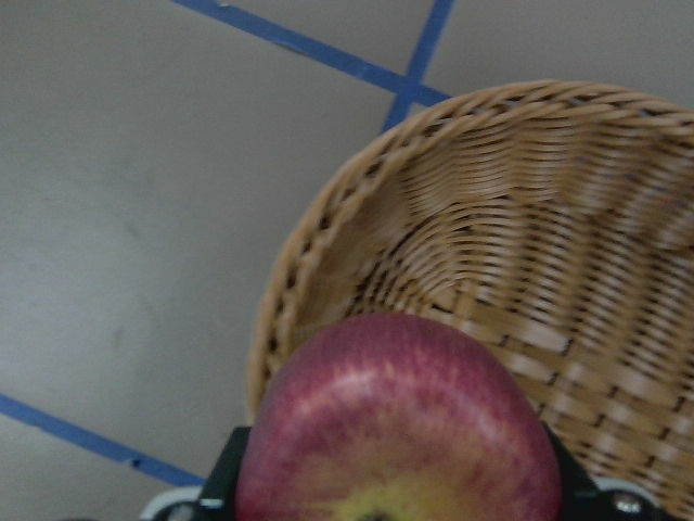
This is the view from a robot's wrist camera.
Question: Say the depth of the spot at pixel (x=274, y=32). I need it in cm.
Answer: Its depth is about 26.5 centimetres.

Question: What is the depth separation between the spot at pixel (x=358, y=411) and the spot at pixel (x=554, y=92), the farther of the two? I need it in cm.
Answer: It's 7.9 centimetres deeper.

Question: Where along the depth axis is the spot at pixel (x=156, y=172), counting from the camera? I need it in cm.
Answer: Approximately 26.8 centimetres.

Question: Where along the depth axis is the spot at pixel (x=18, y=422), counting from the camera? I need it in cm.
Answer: I'd say 27.3 centimetres.

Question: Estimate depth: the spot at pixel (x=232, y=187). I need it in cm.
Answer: 26.8 centimetres, roughly.

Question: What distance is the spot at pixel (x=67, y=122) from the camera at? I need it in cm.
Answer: Roughly 26.7 centimetres.

